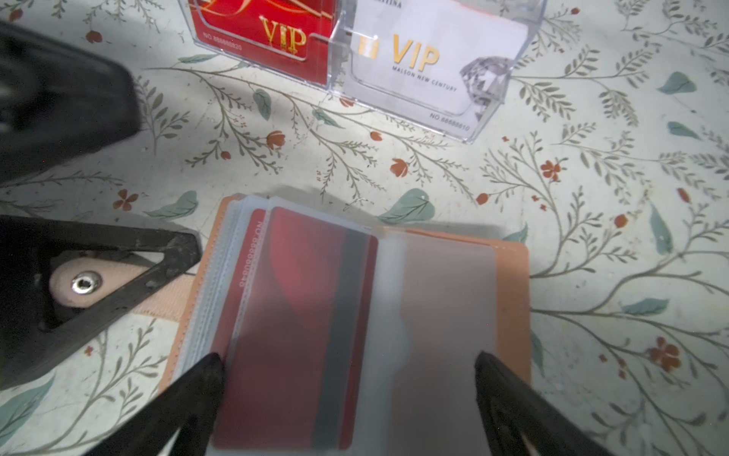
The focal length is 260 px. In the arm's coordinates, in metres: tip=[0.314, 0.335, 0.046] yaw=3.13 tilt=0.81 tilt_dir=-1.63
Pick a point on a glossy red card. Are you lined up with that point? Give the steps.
Glossy red card: pixel (291, 315)
Spot straight below the gripper: (347, 364)
Gap right in the picture ≈ -0.022 m
Gap up in the picture ≈ 0.017 m
Picture right, in the arm's axes = (cos(yaw), sin(yaw)) = (cos(3.13), sin(3.13)) = (-1.000, 0.012)
Picture up, in the arm's axes = (-sin(yaw), cos(yaw)) = (-0.012, -1.000)
Move = gap right × picture right + gap up × picture up = -0.022 × (-1.000, 0.012) + 0.017 × (-0.012, -1.000) = (0.022, -0.017) m
Goal = tip + move = (0.314, 0.335) + (0.022, -0.017) = (0.336, 0.318) m
Distance to move = √(0.022² + (-0.017)²) = 0.028 m
Lined up (within 0.02 m)? 0.028 ≥ 0.02, so no
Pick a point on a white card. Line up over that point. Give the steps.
White card: pixel (433, 55)
Spot straight below the gripper: (347, 364)
Gap right in the picture ≈ 0.047 m
Gap up in the picture ≈ 0.142 m
Picture right, in the arm's axes = (cos(yaw), sin(yaw)) = (cos(3.13), sin(3.13)) = (-1.000, 0.012)
Picture up, in the arm's axes = (-sin(yaw), cos(yaw)) = (-0.012, -1.000)
Move = gap right × picture right + gap up × picture up = 0.047 × (-1.000, 0.012) + 0.142 × (-0.012, -1.000) = (-0.049, -0.141) m
Goal = tip + move = (0.314, 0.335) + (-0.049, -0.141) = (0.265, 0.194) m
Distance to move = √((-0.049)² + (-0.141)²) = 0.149 m
Already lined up (within 0.02 m)? 0.149 ≥ 0.02, so no
